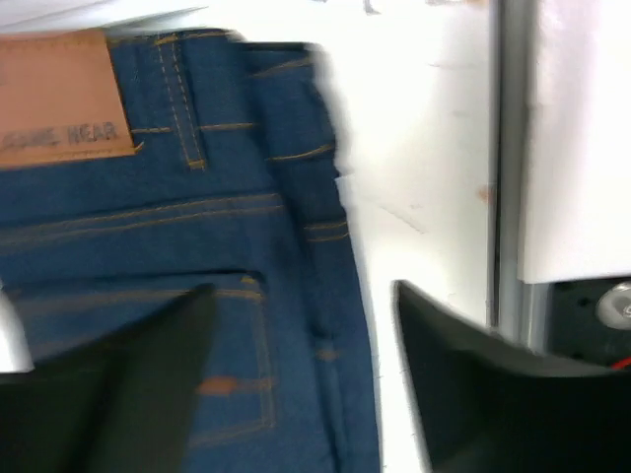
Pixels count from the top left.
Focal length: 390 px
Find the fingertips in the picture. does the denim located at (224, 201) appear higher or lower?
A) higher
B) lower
A

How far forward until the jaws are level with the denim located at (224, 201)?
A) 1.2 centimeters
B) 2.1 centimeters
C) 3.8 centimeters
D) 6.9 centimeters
D

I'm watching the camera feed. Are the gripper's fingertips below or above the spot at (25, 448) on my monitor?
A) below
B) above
B

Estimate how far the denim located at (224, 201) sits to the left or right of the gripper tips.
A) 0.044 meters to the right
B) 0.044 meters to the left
B

